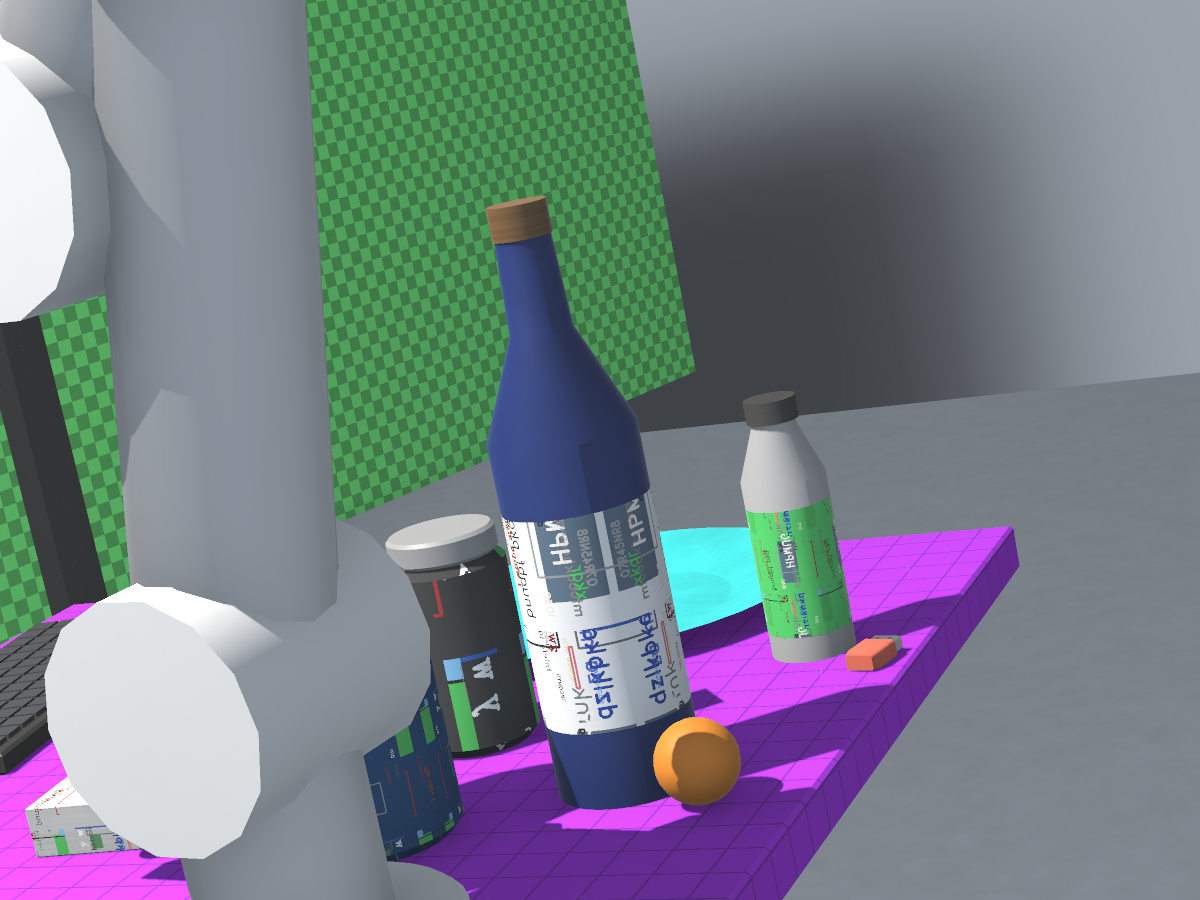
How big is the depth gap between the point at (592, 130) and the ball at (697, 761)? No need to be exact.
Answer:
5.7 metres
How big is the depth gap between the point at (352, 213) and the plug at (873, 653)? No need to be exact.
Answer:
4.8 metres
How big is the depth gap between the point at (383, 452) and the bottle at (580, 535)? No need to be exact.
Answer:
5.0 metres
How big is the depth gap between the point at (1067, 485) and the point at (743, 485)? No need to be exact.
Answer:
3.6 metres
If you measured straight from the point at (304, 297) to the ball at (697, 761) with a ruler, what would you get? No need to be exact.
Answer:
0.3 metres
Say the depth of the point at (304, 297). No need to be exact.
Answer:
0.9 metres
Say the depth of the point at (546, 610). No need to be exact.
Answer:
1.1 metres
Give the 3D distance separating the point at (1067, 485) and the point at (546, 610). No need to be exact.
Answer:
3.9 metres
